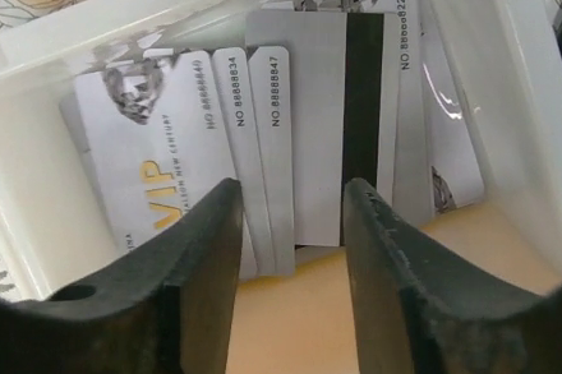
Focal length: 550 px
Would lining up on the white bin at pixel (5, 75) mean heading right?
no
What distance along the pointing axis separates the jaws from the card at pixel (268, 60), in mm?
62 millimetres
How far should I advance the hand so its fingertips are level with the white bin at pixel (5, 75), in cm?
1.1 centimetres
